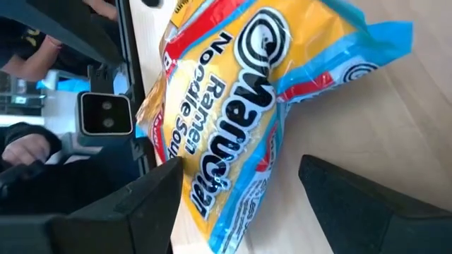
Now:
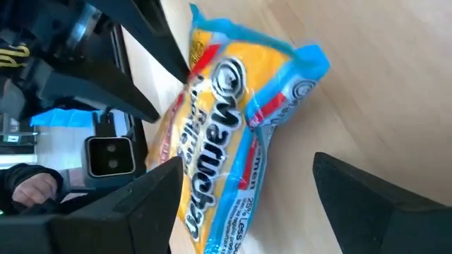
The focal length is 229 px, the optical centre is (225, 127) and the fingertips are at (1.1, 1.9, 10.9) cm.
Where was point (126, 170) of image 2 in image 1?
[123, 130]
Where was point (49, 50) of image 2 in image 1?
out of view
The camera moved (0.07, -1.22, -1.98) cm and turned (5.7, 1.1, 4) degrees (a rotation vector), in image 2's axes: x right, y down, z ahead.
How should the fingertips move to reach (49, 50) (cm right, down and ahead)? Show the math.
In image 1: out of view, so can't triangulate
Depth by eye ≈ 15.4 cm
Right of the camera ≈ -12.0 cm
Down from the camera ≈ -5.2 cm
Offset = (right, down, depth) - fingertips = (-12.0, -5.2, 15.4) - (1.1, 1.9, 10.9) = (-13.1, -7.1, 4.5) cm
Between the fingers? no
